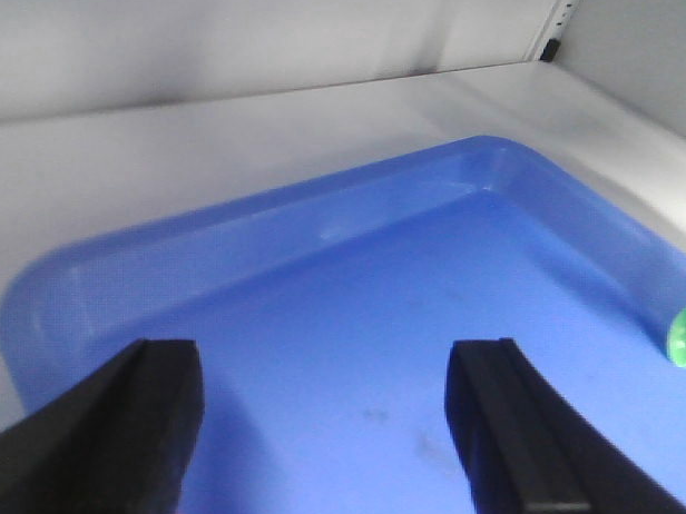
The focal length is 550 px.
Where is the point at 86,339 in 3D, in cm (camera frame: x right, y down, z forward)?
(-10.3, 3.3, 22.0)

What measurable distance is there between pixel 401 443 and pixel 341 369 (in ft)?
0.128

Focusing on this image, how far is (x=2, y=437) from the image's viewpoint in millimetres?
79

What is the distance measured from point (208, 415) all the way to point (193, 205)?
0.130 m

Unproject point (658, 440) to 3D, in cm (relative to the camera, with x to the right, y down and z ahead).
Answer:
(14.3, 8.3, 25.8)

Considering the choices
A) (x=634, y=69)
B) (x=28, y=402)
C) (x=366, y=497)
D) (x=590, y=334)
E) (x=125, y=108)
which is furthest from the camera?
(x=634, y=69)

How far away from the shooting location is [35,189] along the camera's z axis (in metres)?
0.283

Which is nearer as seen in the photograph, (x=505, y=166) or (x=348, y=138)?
(x=505, y=166)

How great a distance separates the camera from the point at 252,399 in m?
0.221

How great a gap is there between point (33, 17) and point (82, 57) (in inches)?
1.37

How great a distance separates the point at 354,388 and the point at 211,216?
100 millimetres

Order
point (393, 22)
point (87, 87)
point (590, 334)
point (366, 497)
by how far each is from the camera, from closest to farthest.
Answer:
point (366, 497) → point (590, 334) → point (87, 87) → point (393, 22)

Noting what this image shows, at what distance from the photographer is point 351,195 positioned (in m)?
0.297

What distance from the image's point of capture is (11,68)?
298mm

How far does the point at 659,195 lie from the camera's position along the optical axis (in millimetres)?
448

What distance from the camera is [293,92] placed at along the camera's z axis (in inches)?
16.92

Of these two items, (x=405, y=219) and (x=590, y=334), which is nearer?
(x=590, y=334)

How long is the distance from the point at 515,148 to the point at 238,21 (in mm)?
205

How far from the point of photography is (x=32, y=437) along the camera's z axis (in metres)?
0.078

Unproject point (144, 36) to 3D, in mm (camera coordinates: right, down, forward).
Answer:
(-123, -137, 333)

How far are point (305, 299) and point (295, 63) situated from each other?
232mm

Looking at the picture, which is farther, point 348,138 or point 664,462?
point 348,138

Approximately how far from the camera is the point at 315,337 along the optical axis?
25.0 centimetres
